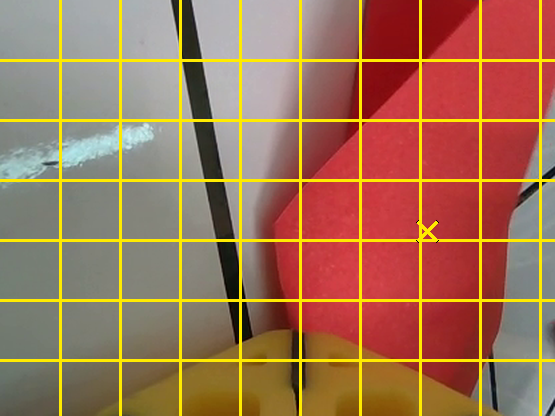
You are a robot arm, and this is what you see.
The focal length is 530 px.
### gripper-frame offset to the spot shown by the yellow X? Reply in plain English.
Should be 0.026 metres to the right, 0.014 metres up and 0.021 metres forward.

